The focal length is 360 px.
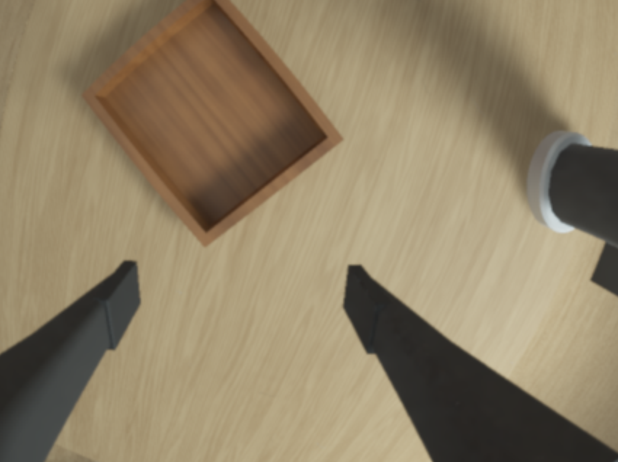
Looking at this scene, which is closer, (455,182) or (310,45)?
(310,45)

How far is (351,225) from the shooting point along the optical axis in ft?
0.870

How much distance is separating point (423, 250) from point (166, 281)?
20.3 cm

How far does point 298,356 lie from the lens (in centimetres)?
29.4

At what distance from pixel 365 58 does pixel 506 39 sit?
0.133 metres

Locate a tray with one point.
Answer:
(211, 114)

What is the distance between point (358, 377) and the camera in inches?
12.21

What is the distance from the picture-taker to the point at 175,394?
29.3 cm

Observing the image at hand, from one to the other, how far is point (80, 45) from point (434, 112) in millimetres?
268

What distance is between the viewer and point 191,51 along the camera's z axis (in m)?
0.210

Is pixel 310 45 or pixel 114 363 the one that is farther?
pixel 114 363

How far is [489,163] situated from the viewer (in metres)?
0.268

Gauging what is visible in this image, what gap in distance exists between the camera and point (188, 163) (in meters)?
0.233

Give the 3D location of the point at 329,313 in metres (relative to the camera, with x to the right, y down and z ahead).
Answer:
(0.017, 0.066, 0.285)

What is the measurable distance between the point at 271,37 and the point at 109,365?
1.005ft

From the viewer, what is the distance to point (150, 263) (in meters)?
0.253

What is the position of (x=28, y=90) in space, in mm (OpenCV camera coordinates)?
(-212, -104, 199)
